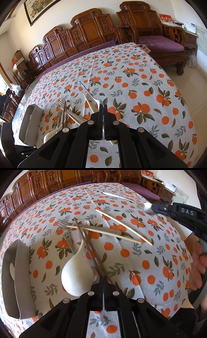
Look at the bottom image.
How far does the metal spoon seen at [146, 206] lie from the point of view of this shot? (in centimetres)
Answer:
Roughly 12.9 centimetres.
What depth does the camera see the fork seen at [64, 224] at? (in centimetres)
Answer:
Estimated at 19.7 centimetres.
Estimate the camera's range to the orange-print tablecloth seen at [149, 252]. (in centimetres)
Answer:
It's 16.8 centimetres away.
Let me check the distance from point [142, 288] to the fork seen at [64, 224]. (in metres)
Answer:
Approximately 0.253 metres.
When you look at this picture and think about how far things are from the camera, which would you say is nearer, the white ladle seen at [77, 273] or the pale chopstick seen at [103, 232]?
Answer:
Looks like the white ladle.
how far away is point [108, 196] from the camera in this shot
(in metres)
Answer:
0.276 metres.
